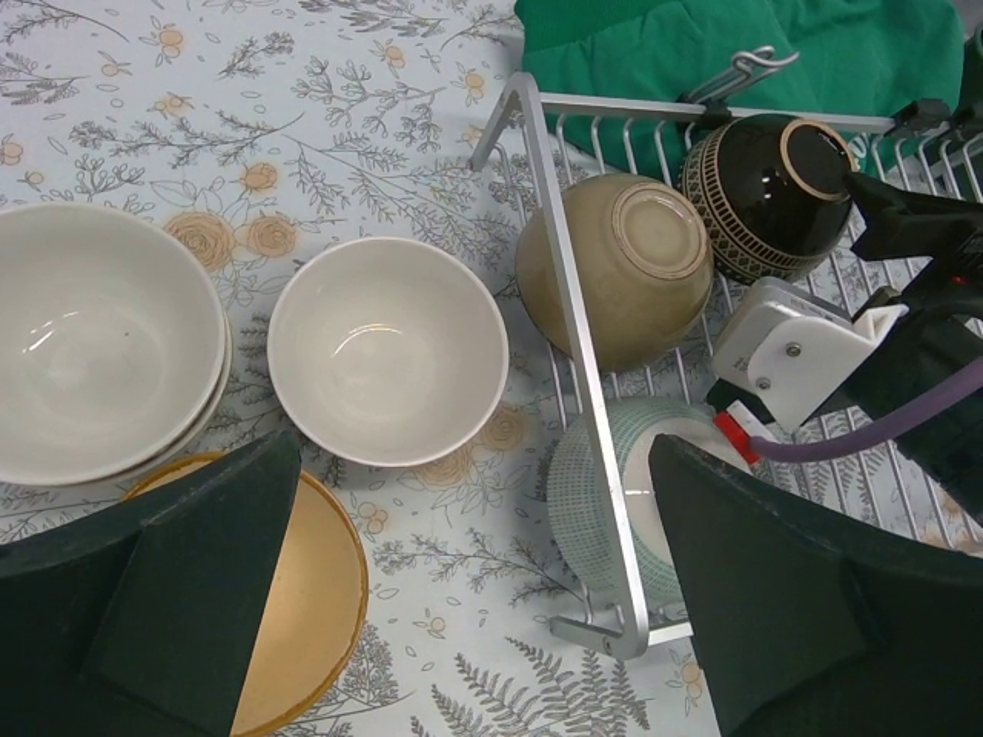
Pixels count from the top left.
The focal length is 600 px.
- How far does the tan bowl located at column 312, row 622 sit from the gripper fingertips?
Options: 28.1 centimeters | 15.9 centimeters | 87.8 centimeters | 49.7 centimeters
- 15.9 centimeters
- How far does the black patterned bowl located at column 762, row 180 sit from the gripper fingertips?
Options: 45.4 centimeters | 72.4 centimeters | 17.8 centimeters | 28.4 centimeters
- 28.4 centimeters
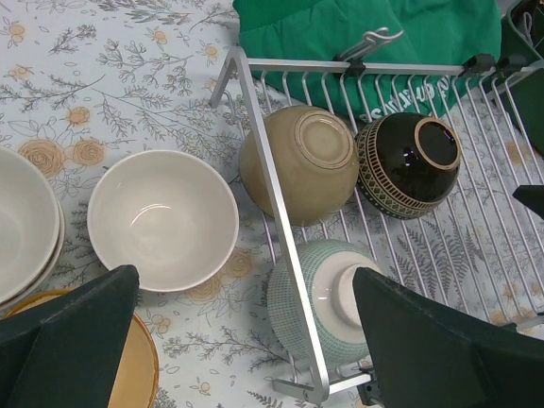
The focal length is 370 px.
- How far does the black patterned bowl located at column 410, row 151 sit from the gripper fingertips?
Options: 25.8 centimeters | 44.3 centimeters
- 25.8 centimeters
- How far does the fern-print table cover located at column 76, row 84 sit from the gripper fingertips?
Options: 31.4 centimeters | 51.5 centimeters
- 31.4 centimeters
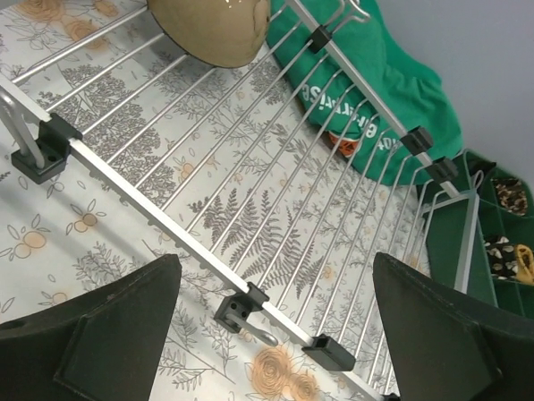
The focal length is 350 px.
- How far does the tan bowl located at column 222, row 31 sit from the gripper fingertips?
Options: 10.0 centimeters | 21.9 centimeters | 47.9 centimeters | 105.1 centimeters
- 21.9 centimeters
